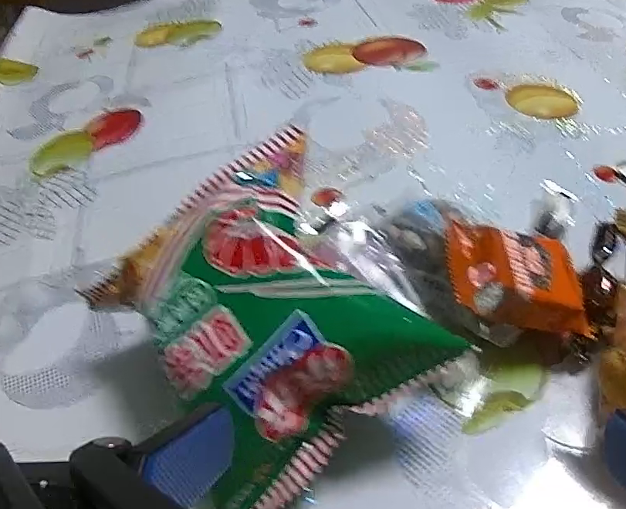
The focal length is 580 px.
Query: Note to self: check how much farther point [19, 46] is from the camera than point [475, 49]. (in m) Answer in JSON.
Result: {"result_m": 0.069}
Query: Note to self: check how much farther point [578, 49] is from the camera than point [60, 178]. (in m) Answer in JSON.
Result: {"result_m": 0.073}
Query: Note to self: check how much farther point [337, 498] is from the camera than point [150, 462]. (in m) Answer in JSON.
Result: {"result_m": 0.097}
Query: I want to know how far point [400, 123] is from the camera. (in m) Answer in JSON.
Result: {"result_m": 0.374}
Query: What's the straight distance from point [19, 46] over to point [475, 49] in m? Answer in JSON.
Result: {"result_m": 0.454}
